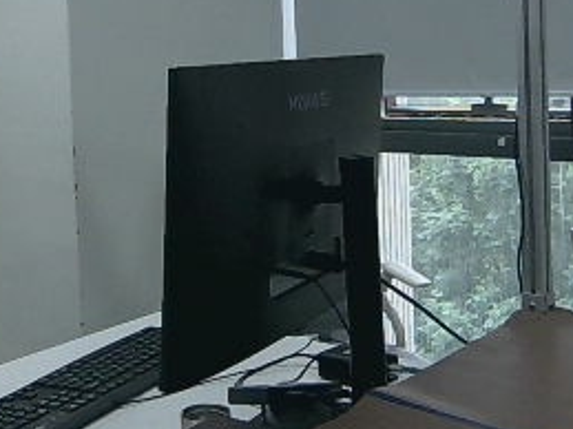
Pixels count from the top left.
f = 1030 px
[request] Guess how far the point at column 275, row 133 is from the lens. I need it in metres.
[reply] It's 1.13 m away.
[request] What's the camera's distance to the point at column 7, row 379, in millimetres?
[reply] Roughly 1487 mm from the viewpoint.
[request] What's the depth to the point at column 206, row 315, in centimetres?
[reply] Its depth is about 105 cm.
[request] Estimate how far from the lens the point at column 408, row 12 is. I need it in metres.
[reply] 2.75 m.
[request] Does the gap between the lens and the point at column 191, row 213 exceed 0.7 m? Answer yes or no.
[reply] Yes.
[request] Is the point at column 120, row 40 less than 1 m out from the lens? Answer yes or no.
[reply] No.
